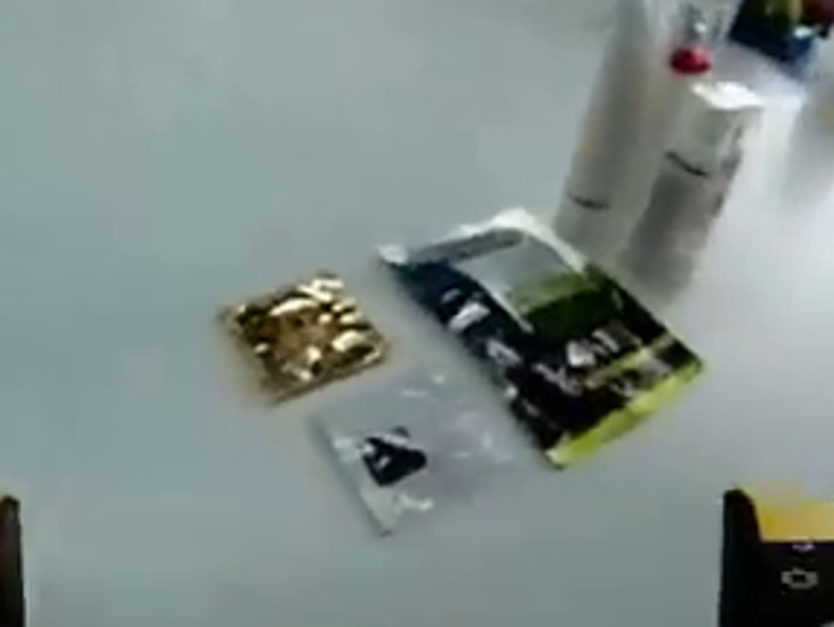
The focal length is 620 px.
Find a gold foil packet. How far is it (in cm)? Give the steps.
Location: (307, 336)
Edges: (248, 356), (363, 313)
Apparent size = sqrt((363 - 248)^2 + (356 - 313)^2) = 123 px
Actual size: about 6.2 cm
Depth = focal length * actual size / apparent size = 620 * 6.2 / 123 = 31.3 cm
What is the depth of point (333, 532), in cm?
21.5
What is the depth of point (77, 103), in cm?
48.4
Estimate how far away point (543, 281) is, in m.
0.34
